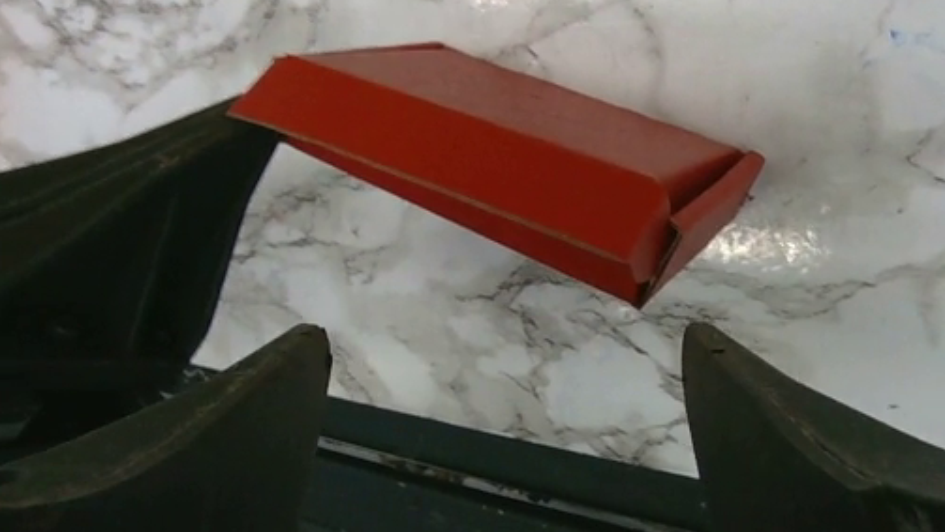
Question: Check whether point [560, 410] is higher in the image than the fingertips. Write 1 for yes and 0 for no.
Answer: 0.

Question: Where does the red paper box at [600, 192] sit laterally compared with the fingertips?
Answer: About 21 millimetres right.

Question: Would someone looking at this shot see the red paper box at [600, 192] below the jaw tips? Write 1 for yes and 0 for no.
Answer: 0.

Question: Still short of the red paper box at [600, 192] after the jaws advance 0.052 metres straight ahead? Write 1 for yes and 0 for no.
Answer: 0

